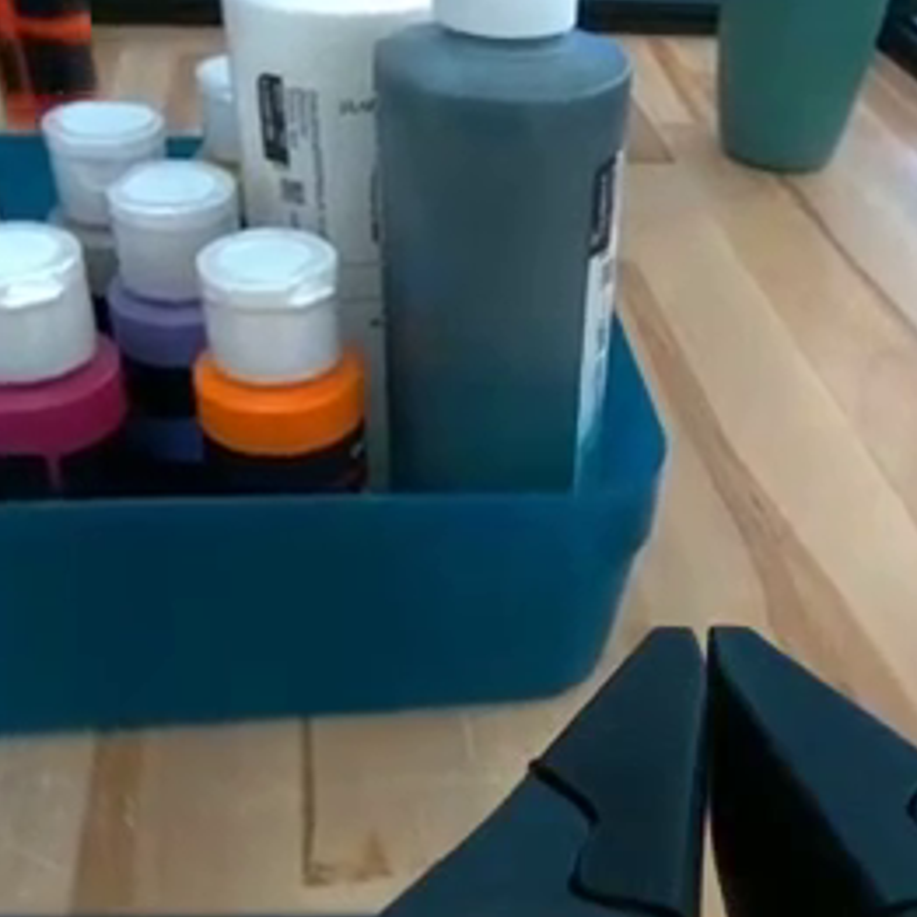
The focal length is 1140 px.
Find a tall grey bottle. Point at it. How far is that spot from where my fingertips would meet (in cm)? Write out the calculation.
Where the fingertips would meet: at (725, 690), depth ≈ 10.9 cm
Tall grey bottle: at (502, 92), depth ≈ 20.3 cm
Ahead = object depth - fingertip depth = 20.3 - 10.9 = 9.4 cm
Right of the fingertips ≈ -3.1 cm
Down from the fingertips ≈ -9.0 cm
Straight-line distance = sqrt(ahead^2 + right^2 + down^2) = sqrt(9.4^2 + (-3.1)^2 + (-9.0)^2) = 13.4 cm
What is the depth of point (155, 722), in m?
0.252
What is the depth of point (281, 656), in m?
0.241
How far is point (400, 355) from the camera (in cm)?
24.5
